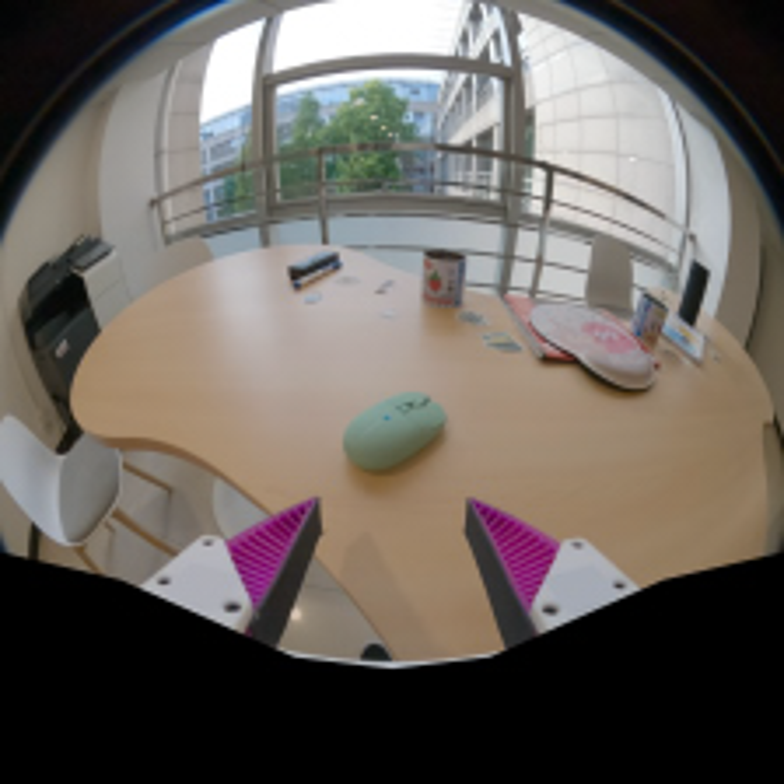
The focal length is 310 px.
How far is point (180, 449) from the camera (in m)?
0.27
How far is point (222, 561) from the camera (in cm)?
8.2
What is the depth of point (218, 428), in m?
0.29
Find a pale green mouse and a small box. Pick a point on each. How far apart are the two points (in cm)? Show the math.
Pale green mouse: pixel (397, 428), depth ≈ 25.5 cm
Small box: pixel (442, 274), depth ≈ 45.2 cm
Gap across the image ≈ 22.6 cm
Depth gap = 45.2 - 25.5 = 19.7 cm
Total distance = √(gap across the image² + depth gap²) = √(22.6² + 19.7²) = 30.0 cm
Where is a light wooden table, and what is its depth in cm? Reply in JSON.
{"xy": [246, 369], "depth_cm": 36.7}
